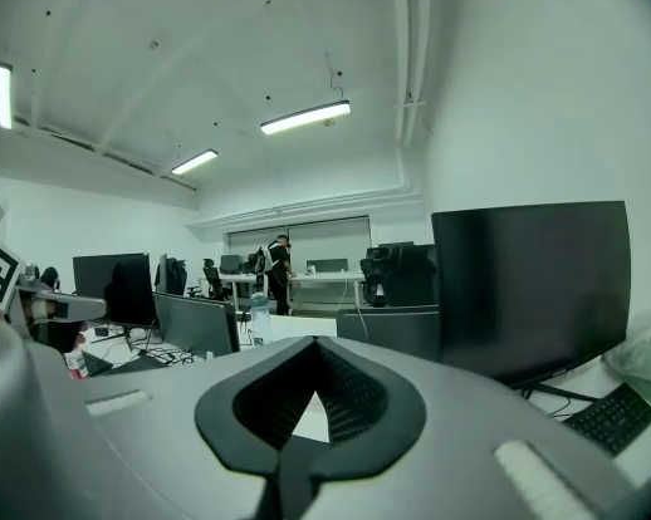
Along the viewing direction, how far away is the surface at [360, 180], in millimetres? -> Approx. 3097 millimetres.
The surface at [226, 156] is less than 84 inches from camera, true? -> No.
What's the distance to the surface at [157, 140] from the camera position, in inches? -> Approx. 94.2 inches.
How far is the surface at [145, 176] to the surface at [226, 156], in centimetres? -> Approx. 201.4 centimetres.
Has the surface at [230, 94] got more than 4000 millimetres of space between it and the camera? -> No.
